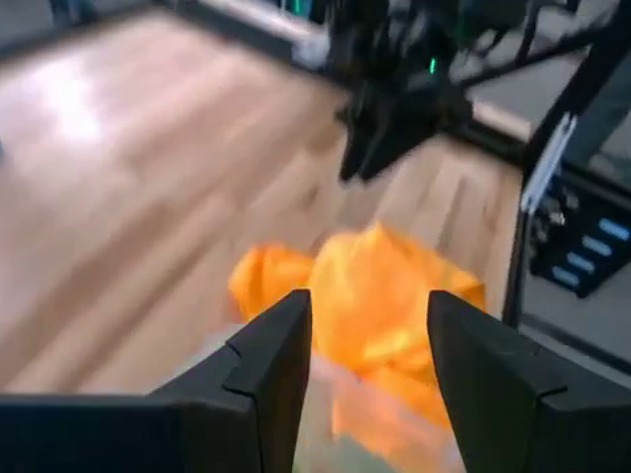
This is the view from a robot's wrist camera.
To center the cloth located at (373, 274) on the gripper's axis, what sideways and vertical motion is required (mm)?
right 25 millimetres, down 119 millimetres
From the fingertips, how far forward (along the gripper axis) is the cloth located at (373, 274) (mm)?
280 millimetres
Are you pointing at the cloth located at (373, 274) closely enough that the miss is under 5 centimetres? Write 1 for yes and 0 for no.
0
